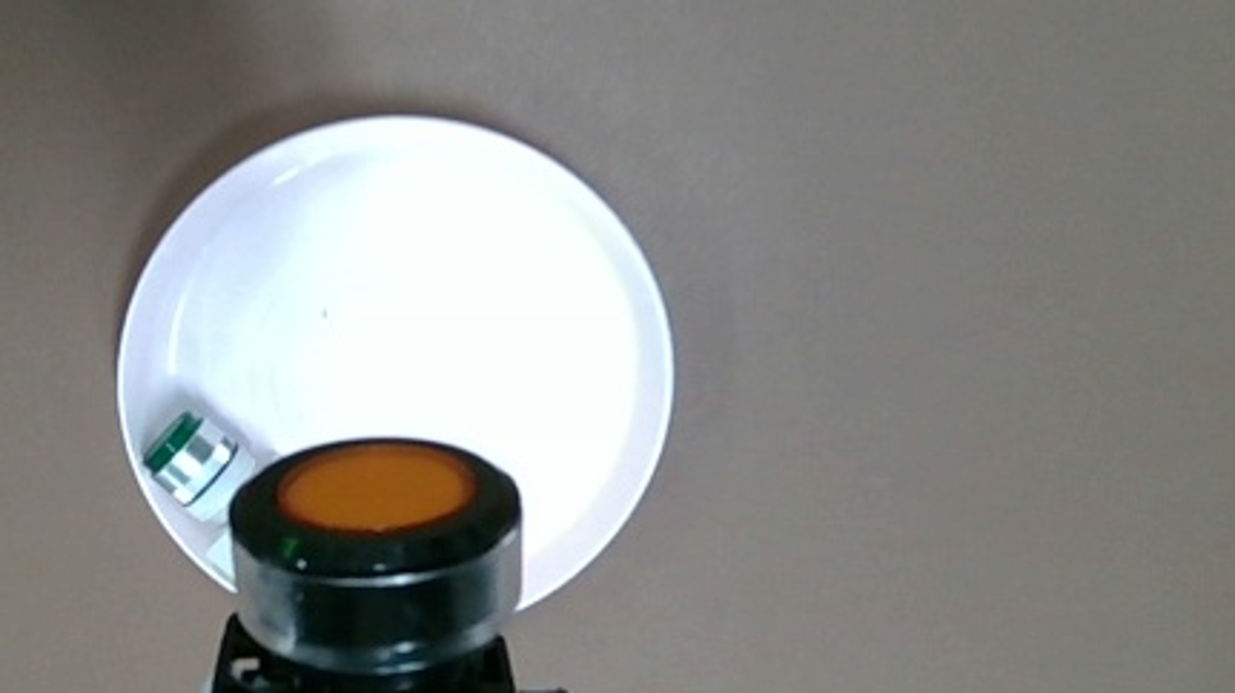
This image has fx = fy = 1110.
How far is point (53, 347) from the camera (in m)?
0.371
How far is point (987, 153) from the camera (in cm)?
38.1
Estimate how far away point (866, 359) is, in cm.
40.0
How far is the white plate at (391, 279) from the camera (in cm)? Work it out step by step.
Physical size ≈ 18.2 cm
Opposite edges: (123, 338), (672, 375)
Apparent size = √((672 - 123)² + (375 - 338)²) = 550 px
Depth = focal length · physical size / apparent size = 1110 · 18.2 / 550 = 36.7 cm
